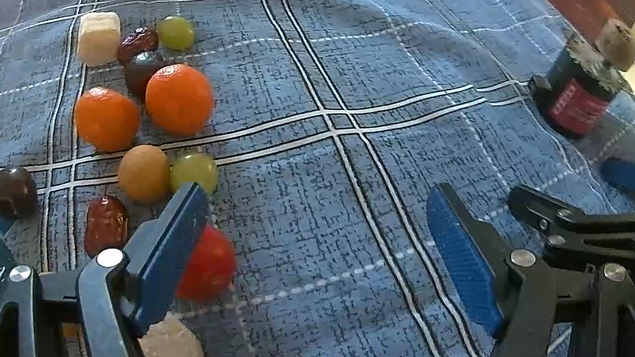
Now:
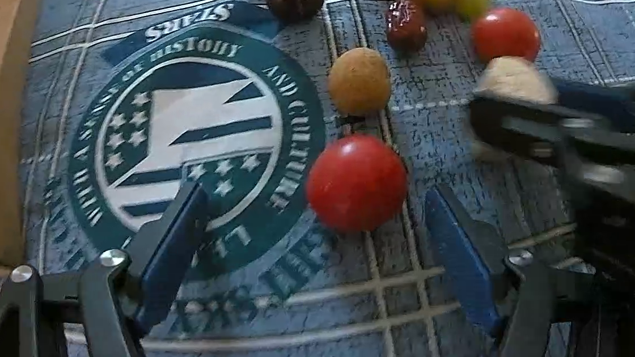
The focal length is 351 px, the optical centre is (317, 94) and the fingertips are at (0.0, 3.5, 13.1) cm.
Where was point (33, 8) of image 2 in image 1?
out of view
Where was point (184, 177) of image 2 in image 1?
out of view
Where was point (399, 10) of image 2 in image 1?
[93, 215]
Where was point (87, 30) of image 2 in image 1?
out of view
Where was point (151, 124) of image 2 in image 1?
out of view
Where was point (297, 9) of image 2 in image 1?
[13, 211]
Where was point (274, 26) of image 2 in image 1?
[6, 220]
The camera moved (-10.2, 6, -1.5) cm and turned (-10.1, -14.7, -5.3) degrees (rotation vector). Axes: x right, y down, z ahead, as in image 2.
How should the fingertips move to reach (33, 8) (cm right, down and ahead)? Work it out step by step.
In image 1: out of view, so can't triangulate
Depth ≈ 17.3 cm
Right of the camera ≈ -19.1 cm
Down from the camera ≈ -5.8 cm
Offset = (right, down, depth) − fingertips = (-19.1, -5.8, 17.3) − (0.0, 3.5, 13.1) = (-19.1, -9.3, 4.2) cm
Is that point where the fingertips would close? no
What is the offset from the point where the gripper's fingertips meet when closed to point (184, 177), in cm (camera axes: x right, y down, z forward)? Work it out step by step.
In image 1: out of view, so can't triangulate
Depth ≈ 12.7 cm
Right of the camera ≈ -5.2 cm
Down from the camera ≈ 3.2 cm
Offset = (right, down, depth) − fingertips = (-5.2, 3.2, 12.7) − (0.0, 3.5, 13.1) = (-5.2, -0.3, -0.4) cm
Is that point where the fingertips would close? no
